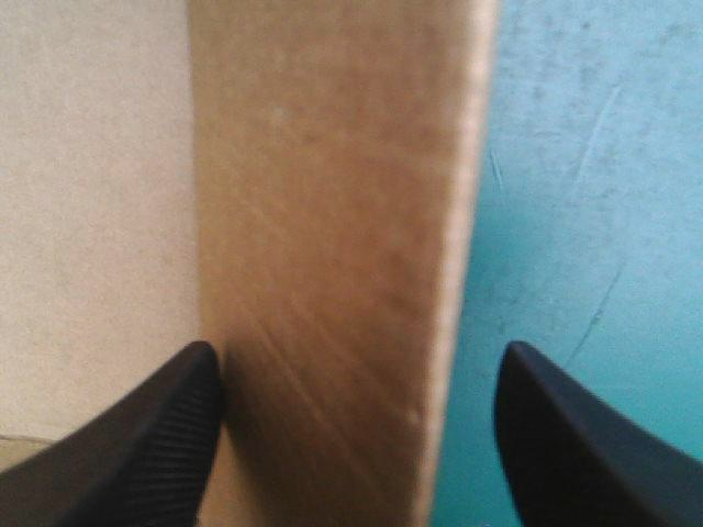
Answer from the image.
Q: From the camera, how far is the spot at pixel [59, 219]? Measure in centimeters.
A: 17.0 cm
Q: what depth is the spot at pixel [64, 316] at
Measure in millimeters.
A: 178 mm
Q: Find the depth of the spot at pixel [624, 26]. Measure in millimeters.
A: 142 mm
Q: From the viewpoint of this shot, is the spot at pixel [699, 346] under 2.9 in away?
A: No
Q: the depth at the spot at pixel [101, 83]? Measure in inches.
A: 6.2 in
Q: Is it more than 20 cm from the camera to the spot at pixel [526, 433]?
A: No
